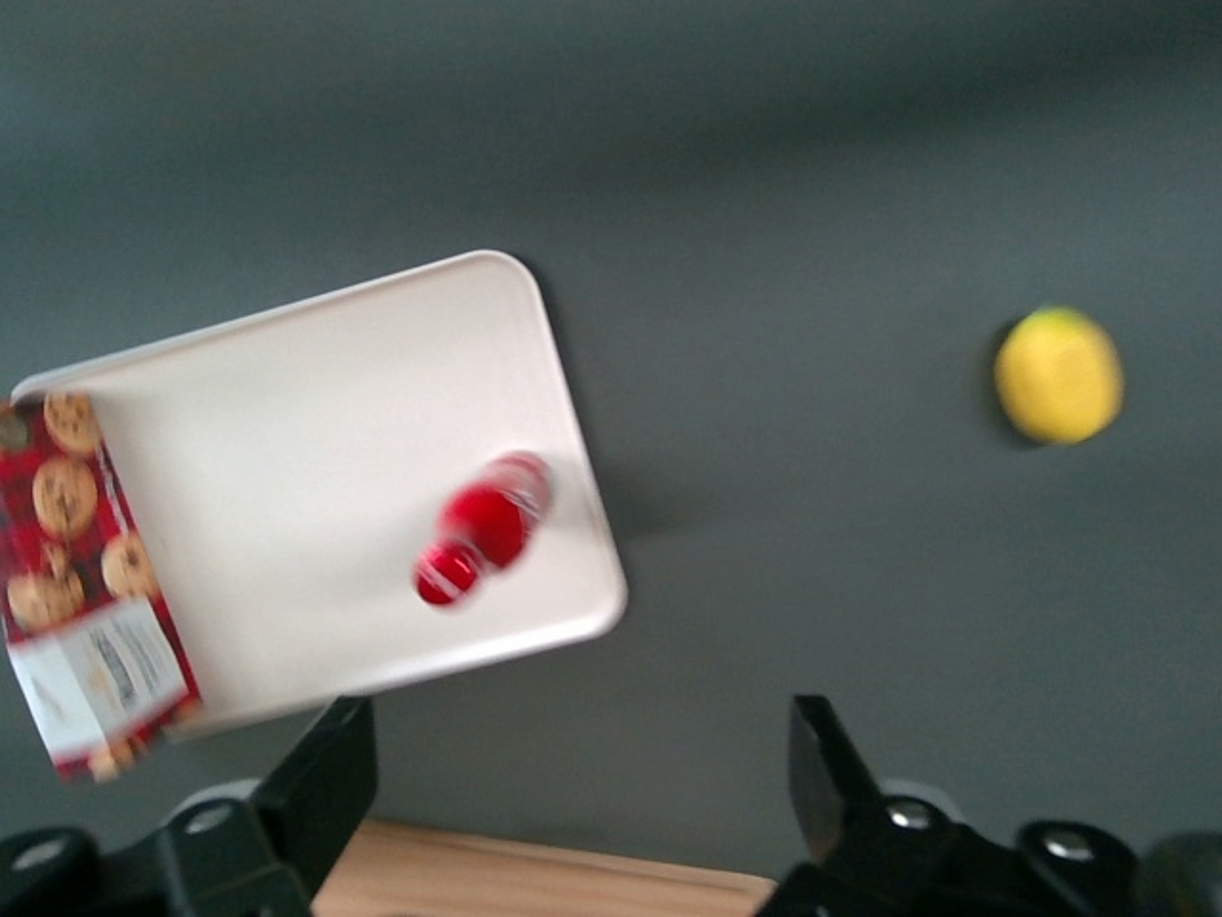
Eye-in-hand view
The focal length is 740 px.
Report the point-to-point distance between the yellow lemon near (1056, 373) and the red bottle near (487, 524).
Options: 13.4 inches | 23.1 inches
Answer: 13.4 inches
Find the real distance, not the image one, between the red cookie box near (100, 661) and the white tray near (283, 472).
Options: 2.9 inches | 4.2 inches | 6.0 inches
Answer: 6.0 inches
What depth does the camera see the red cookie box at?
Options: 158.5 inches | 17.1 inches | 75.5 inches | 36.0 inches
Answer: 17.1 inches
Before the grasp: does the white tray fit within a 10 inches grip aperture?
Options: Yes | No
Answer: No
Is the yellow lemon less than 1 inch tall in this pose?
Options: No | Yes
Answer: No
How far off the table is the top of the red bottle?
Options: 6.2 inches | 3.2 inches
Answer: 6.2 inches
